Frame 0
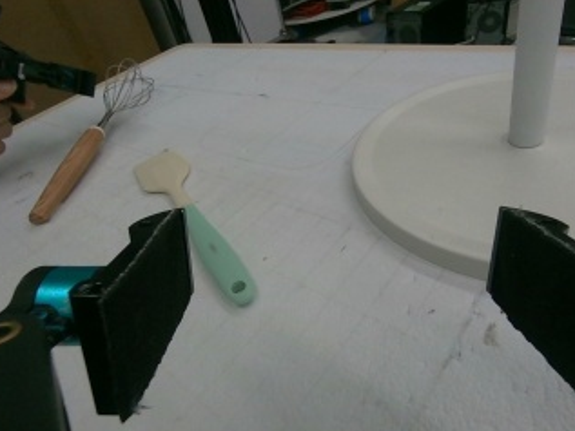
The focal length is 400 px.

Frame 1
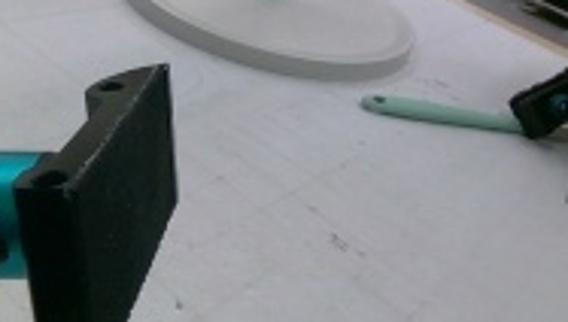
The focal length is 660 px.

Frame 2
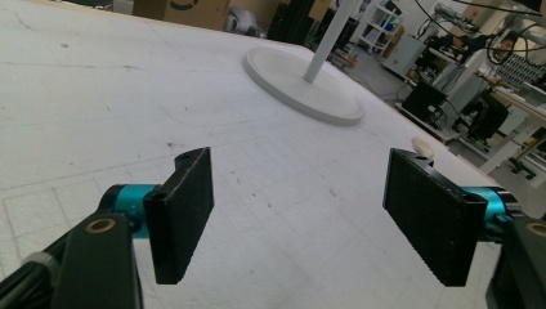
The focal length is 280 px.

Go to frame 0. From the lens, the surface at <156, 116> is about 44.6 cm away.
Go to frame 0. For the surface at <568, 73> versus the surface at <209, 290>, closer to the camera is the surface at <209, 290>.
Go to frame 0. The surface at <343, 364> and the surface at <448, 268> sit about 6.9 cm from each other.
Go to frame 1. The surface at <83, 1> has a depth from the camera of 38.8 cm.
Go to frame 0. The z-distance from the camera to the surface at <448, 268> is 18.7 cm.
